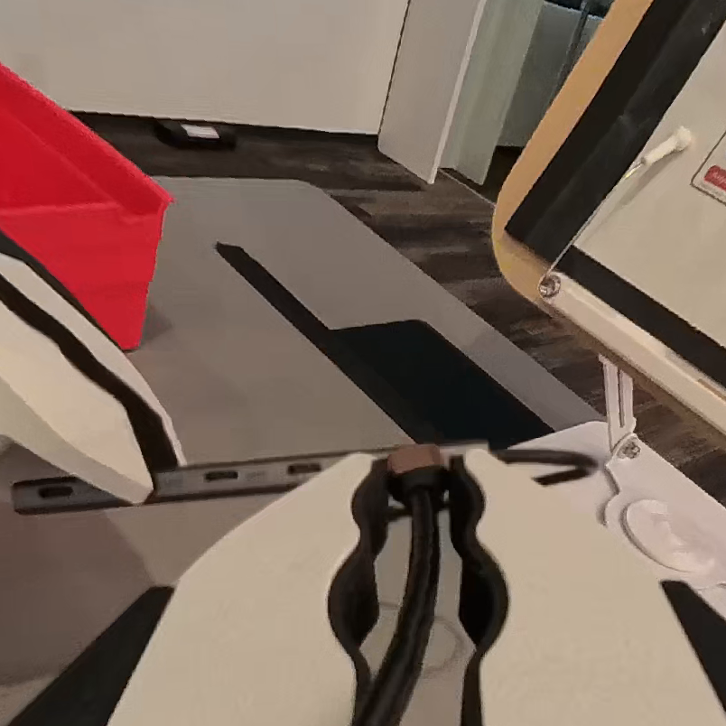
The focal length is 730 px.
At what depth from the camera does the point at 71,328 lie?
221 millimetres

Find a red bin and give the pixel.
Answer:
[49,189]

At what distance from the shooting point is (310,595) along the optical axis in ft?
0.30

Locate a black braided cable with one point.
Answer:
[405, 655]

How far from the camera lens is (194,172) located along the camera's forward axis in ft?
9.50

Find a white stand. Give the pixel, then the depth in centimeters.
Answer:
(724, 573), 42.0 centimeters

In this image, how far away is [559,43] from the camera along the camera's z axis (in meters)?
4.12

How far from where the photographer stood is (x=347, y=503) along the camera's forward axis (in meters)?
0.11

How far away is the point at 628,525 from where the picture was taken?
1.422ft

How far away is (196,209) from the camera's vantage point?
70.3cm

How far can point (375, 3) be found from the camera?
342.3cm
